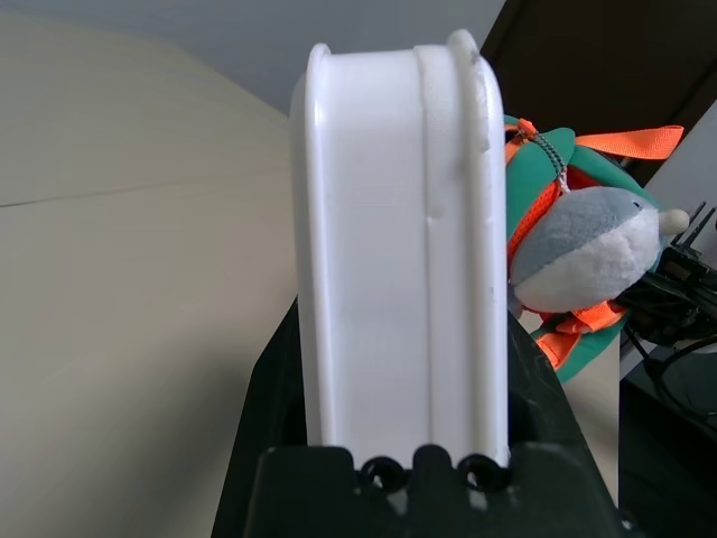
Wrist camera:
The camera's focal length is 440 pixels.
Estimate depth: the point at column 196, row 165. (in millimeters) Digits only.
552
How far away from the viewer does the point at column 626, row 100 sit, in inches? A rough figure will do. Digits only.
72
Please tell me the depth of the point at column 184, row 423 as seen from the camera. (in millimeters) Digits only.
274
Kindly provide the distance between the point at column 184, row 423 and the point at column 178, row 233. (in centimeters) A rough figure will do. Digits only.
21
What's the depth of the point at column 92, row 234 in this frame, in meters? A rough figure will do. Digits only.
0.37
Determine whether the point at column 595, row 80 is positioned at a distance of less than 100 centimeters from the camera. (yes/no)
No
